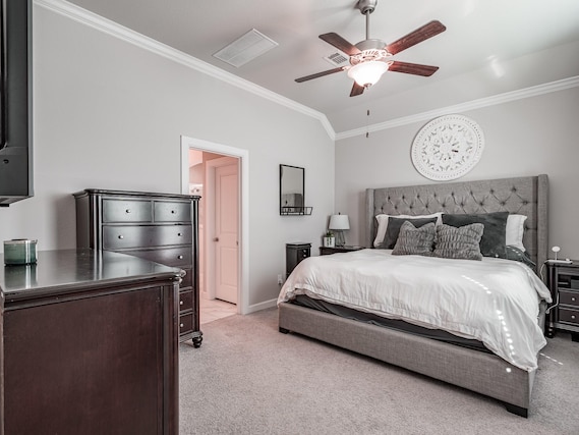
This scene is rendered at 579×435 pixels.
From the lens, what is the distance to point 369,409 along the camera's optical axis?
202cm

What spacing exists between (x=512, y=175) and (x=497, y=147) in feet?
1.26

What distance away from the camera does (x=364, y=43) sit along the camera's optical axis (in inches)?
93.0

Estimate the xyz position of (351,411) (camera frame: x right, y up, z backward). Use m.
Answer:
(0.38, -1.20, -1.99)

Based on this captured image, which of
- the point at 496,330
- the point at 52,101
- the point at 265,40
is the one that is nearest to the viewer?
the point at 496,330

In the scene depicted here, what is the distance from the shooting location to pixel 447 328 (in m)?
2.21

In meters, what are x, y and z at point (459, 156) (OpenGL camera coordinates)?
(2.16, 0.78, -4.17)

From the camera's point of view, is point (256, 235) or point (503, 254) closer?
point (503, 254)

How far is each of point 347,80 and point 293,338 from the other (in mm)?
3036

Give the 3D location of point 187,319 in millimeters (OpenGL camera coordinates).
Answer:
(-926, -922, -2859)

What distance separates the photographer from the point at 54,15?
244cm

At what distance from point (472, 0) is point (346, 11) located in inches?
37.4

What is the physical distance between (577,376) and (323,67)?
11.5ft

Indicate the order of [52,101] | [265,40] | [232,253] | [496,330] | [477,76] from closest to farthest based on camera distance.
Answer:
[496,330]
[52,101]
[265,40]
[477,76]
[232,253]

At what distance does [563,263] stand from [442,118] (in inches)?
85.5

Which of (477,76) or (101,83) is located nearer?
(101,83)

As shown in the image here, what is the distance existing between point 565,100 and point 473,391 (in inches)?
128

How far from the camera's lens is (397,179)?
15.5ft

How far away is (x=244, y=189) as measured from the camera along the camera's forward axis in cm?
395

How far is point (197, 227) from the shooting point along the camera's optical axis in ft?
9.70

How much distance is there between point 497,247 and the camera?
345cm

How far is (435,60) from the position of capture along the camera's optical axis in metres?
3.43

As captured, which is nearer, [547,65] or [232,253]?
[547,65]
